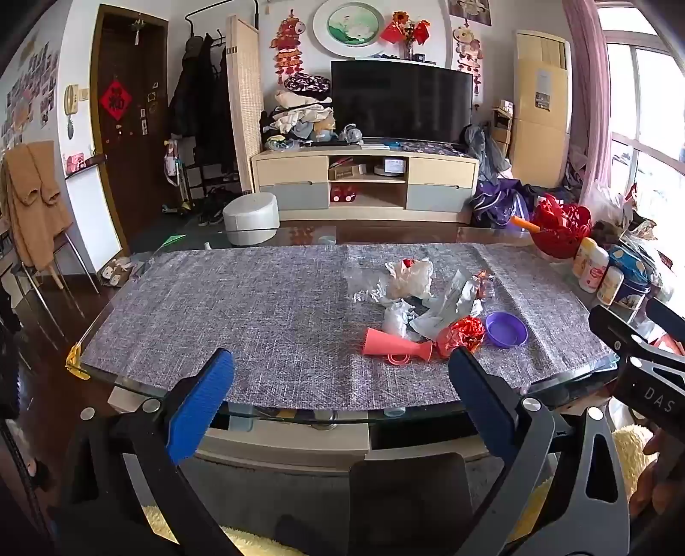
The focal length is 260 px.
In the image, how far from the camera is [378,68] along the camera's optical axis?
4.808ft

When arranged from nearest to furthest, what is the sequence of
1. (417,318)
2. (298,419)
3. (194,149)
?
(298,419)
(417,318)
(194,149)

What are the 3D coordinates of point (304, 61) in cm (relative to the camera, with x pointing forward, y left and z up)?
(152.3, 29.3, 167.9)

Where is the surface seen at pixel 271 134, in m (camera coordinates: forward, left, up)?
(1.633, 0.505, 1.021)

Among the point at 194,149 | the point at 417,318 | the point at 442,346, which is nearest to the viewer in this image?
the point at 442,346

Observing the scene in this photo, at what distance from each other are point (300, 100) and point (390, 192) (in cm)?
94.4

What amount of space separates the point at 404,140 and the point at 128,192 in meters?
2.241

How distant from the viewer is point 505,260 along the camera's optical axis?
54.2 centimetres

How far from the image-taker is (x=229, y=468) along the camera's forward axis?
488 mm

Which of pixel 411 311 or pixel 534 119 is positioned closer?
pixel 411 311

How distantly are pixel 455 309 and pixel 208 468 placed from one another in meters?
0.683

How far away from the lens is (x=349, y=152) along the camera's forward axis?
4.912ft

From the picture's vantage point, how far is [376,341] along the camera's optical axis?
33.1 centimetres

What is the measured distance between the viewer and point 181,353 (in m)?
0.340

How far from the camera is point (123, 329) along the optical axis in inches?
14.62

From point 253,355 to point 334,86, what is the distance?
1.907 metres

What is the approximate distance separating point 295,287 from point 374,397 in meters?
0.256

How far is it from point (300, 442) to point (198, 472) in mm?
375

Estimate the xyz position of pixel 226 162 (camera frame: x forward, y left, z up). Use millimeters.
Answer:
(1792, 915, 902)

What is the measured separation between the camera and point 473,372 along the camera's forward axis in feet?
0.278

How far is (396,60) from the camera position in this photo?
1.458m

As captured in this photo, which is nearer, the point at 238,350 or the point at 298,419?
the point at 298,419
